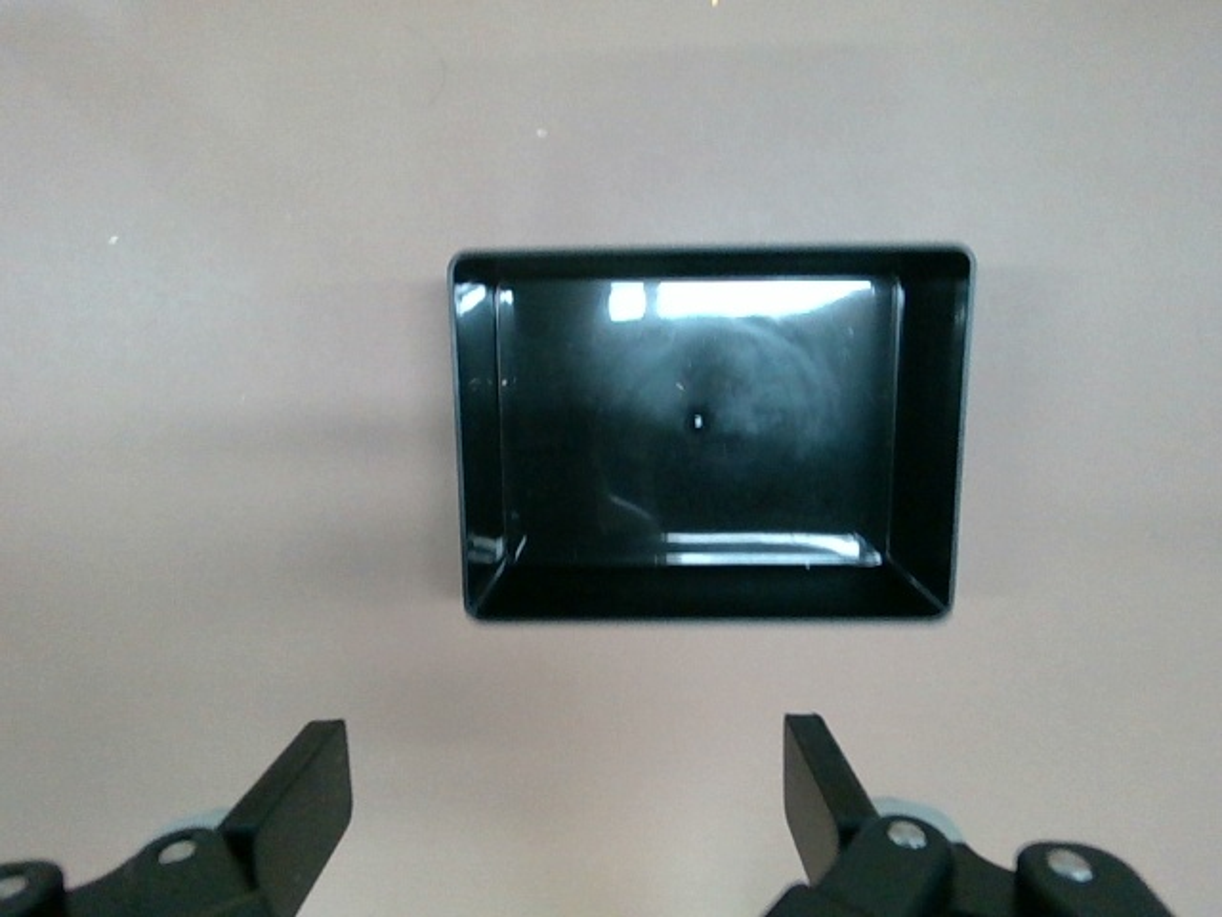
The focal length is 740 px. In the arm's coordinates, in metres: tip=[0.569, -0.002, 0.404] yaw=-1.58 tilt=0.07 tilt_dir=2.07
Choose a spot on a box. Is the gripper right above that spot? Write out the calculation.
Box: at (932, 438)
Where the gripper would land: (629, 458)
Offset right in the image ≈ 0.209 m
Offset up in the image ≈ 0.023 m
Image right, in the arm's axes = (cos(yaw), sin(yaw)) = (cos(-1.58), sin(-1.58)) = (-0.009, -1.000)
Image up, in the arm's axes = (-sin(yaw), cos(yaw)) = (1.000, -0.009)
Move = offset right · image right + offset up · image up = 0.209 · (-0.009, -1.000) + 0.023 · (1.000, -0.009) = (0.021, -0.209) m
Goal = tip + move = (0.569, -0.002) + (0.021, -0.209) = (0.590, -0.211) m
Distance to move = √(0.021² + (-0.209)²) = 0.210 m
Lined up (within 0.02 m)? 0.210 ≥ 0.02, so no
